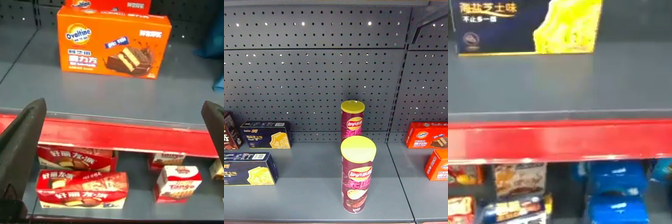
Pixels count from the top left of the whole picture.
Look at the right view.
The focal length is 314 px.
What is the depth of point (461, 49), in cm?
34.4
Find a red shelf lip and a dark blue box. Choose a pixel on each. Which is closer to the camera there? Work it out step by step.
Red shelf lip: at (534, 136), depth ≈ 28.8 cm
Dark blue box: at (526, 4), depth ≈ 31.8 cm
Compare the depths: 28.8 < 31.8
Answer: red shelf lip
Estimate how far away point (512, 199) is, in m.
0.51
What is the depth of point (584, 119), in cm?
30.1
